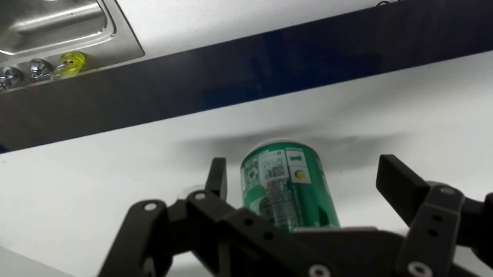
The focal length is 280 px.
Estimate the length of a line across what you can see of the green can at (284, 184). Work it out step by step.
Real span ≈ 5.1 cm
Edge pixels: (242, 189), (326, 181)
Span in the image = √((326 − 242)² + (189 − 181)²) = 84 px
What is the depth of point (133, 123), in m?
0.168
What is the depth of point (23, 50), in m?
0.818
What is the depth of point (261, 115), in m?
0.167
